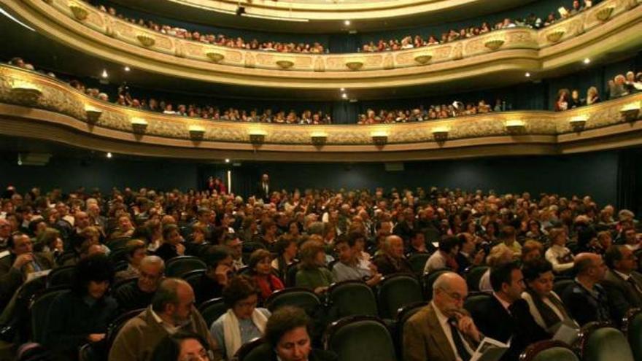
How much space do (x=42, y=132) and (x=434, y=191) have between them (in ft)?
40.0

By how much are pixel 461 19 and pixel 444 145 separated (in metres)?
5.89

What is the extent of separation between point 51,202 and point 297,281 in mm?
8285

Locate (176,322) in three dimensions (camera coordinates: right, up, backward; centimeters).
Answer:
(-85, -84, -299)

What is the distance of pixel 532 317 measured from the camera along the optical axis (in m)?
3.54

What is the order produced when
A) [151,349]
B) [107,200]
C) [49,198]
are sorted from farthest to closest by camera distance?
[107,200]
[49,198]
[151,349]

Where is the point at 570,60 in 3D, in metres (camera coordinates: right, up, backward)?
(7.95, 3.84, -16.17)

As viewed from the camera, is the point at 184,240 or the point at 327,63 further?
the point at 327,63

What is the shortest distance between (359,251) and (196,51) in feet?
50.5

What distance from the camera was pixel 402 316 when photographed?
11.9 feet

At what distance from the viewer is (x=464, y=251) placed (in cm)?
616

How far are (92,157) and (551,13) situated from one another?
17.2 meters

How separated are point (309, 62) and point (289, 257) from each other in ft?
53.9

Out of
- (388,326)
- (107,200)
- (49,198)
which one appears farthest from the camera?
(107,200)

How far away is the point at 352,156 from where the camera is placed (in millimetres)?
21594

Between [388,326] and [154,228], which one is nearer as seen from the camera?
[388,326]

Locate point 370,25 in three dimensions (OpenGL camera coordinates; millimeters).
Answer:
(2232, 6909, -22641)

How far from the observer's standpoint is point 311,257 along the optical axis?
16.3 feet

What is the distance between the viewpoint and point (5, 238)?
634 cm

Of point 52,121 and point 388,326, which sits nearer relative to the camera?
point 388,326

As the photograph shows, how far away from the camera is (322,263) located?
16.7ft

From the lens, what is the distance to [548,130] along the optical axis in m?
17.2

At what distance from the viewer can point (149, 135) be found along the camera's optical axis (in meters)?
17.4
